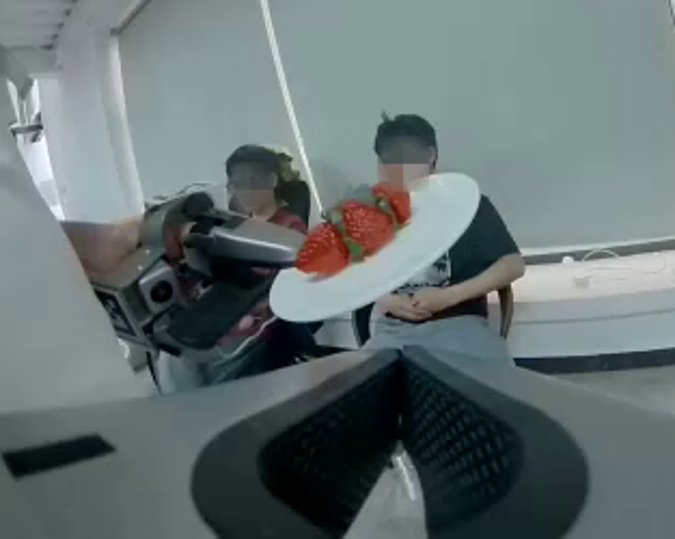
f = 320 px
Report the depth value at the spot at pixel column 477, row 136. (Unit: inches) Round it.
Somewhere near 44 inches.
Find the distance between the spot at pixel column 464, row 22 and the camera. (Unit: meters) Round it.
0.92 meters from the camera.
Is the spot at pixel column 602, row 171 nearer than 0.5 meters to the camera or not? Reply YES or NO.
NO
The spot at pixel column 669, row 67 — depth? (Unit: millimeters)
About 590 millimeters.
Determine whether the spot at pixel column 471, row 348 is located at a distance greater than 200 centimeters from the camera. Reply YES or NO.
NO
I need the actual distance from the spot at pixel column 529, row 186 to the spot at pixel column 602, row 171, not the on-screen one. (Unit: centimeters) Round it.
approx 29 centimeters
